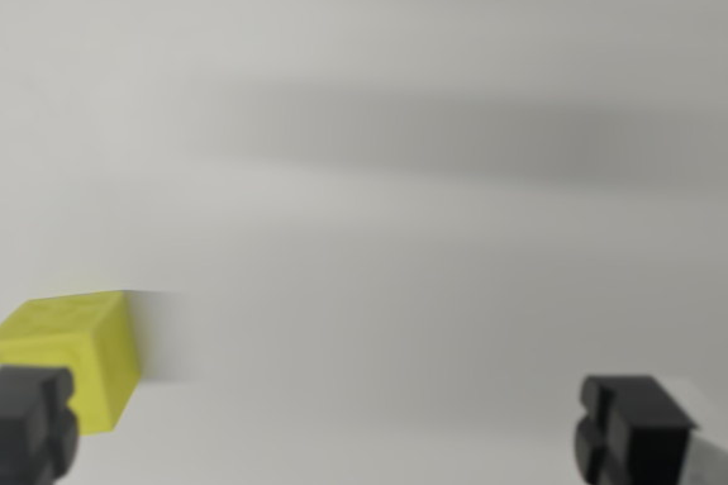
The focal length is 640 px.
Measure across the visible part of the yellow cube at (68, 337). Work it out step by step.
Real span ~ 7.1 cm
Edges: (24, 304), (134, 387)
Span in pixels = sqrt((134 - 24)**2 + (387 - 304)**2) = 138 px
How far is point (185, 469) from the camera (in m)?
0.367
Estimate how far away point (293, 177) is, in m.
0.330
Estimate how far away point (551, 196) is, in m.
0.334
